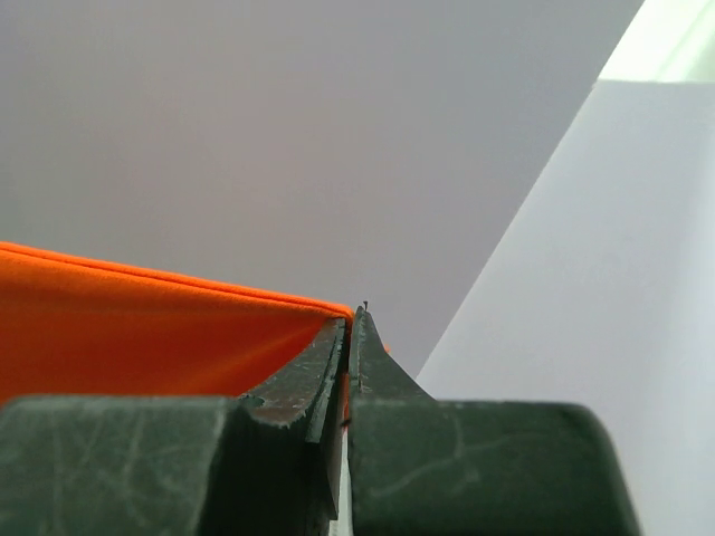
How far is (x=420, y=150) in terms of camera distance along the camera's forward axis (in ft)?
2.355

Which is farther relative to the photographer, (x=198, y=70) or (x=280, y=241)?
(x=280, y=241)

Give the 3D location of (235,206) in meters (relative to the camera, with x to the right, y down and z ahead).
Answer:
(-0.226, -0.103, 0.755)

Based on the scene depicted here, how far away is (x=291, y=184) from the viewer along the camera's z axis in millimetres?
740

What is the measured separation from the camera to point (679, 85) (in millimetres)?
567

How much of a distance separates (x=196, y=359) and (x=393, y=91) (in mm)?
638

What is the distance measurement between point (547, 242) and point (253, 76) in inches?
20.50

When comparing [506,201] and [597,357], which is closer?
[597,357]

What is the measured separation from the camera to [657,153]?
1.808ft

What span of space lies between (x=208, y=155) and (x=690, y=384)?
2.335ft

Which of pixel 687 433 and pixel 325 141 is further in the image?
pixel 325 141

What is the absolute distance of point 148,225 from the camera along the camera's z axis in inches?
30.38

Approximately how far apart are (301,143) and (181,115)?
19.5 cm

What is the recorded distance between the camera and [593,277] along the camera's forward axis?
557 millimetres

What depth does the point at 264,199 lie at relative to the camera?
0.750 meters

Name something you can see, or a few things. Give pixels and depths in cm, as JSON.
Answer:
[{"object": "orange hem", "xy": [145, 324], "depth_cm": 12.4}]

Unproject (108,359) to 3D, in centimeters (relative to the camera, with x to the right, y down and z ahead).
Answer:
(-7.6, 2.8, 12.9)

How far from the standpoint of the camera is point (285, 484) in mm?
54
